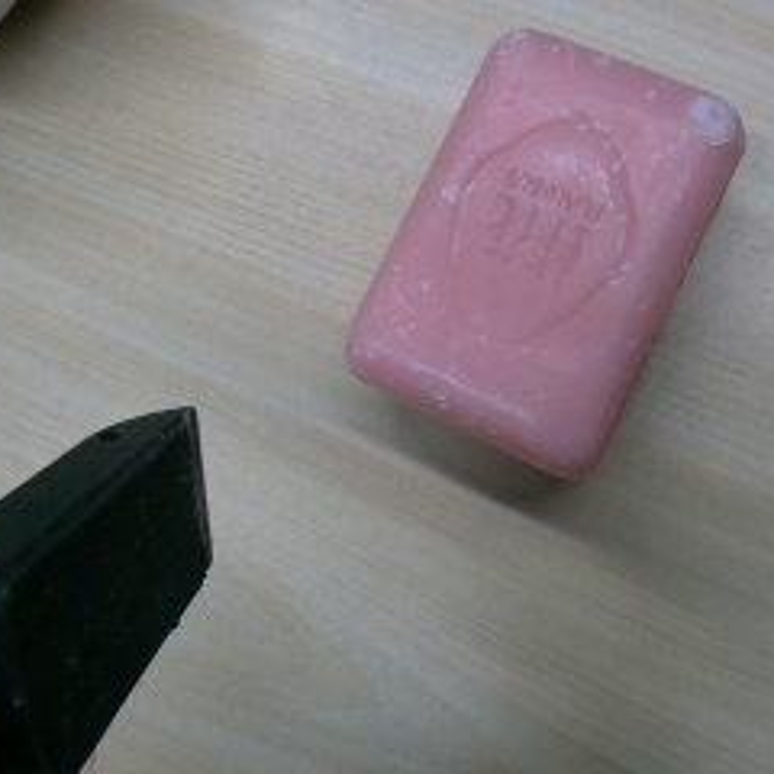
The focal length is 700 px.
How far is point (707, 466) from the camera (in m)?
0.144
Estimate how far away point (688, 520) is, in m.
0.143
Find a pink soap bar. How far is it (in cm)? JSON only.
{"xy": [514, 307], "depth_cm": 12.5}
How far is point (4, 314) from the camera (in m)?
0.172
